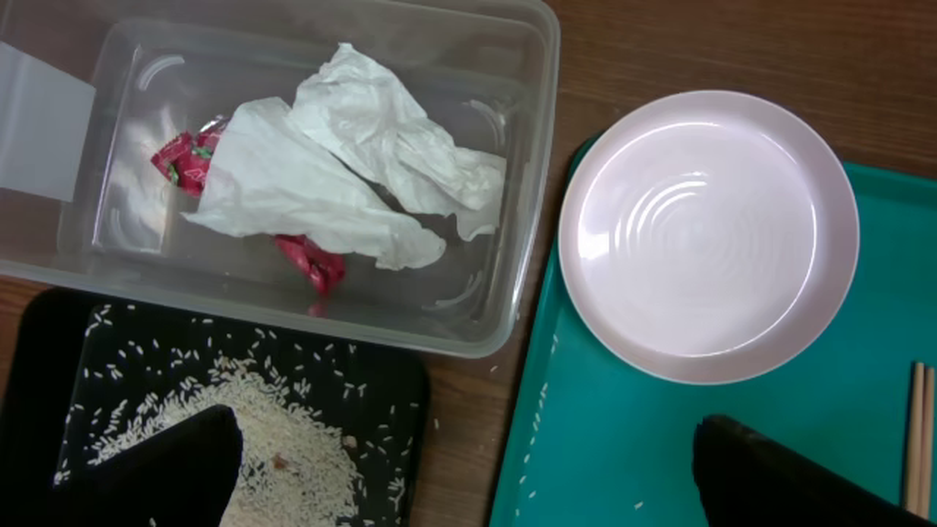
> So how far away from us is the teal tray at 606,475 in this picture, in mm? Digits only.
320
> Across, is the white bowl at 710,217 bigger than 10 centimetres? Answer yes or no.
Yes.
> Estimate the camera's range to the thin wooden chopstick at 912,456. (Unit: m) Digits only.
0.310
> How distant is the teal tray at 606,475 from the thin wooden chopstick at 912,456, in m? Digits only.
0.200
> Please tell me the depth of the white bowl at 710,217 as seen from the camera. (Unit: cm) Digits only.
32.2
